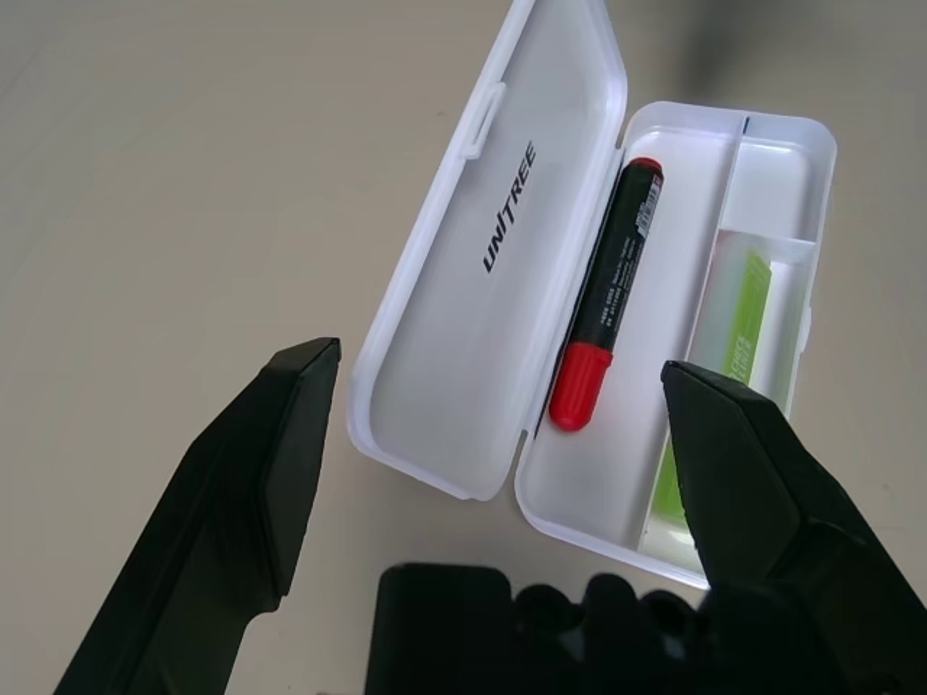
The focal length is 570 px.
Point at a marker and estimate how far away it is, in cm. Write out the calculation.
Pixel: (606, 297)
Edge pixels: (584, 287), (626, 301)
Span in pixels = √((626 - 584)² + (301 - 287)²) = 44 px
Physical span ≈ 1.8 cm
Distance from the camera = focal length · physical span / span in pixels = 570 · 1.8 / 44 = 23.3 cm
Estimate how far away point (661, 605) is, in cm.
6.3
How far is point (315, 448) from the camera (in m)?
0.106
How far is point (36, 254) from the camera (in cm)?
33.7
